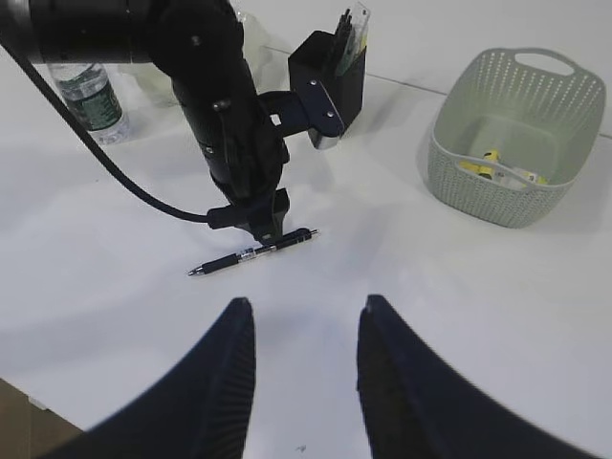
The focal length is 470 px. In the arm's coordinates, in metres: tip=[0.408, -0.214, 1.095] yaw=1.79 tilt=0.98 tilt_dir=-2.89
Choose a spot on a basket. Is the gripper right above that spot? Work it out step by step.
Basket: pixel (448, 166)
Spot straight below the gripper: (317, 444)
Offset right in the picture ≈ 0.146 m
Offset up in the picture ≈ 0.250 m
Picture right, in the arm's axes = (cos(yaw), sin(yaw)) = (cos(1.79), sin(1.79)) = (-0.217, 0.976)
Picture up, in the arm's axes = (-sin(yaw), cos(yaw)) = (-0.976, -0.217)
Move = offset right * picture right + offset up * picture up = 0.146 * (-0.217, 0.976) + 0.250 * (-0.976, -0.217) = (-0.276, 0.088) m
New position = tip + move = (0.408, -0.214) + (-0.276, 0.088) = (0.132, -0.126) m
Distance to move = sqrt((-0.276)^2 + 0.088^2) = 0.290 m
Lined up (within 0.02 m)? 0.290 >= 0.02, so no
